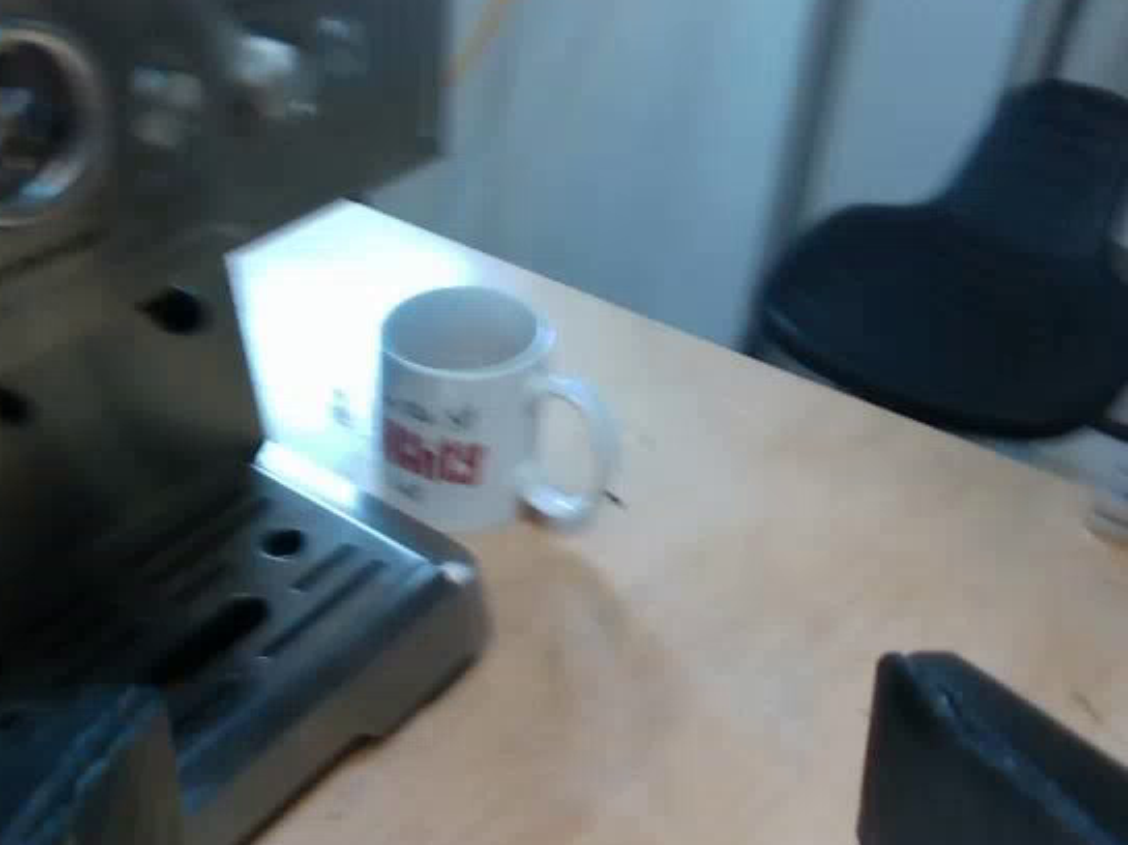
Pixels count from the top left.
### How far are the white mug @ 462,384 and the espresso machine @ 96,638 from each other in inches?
7.3 in

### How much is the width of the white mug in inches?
4.0 in

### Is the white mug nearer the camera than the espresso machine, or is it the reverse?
The espresso machine

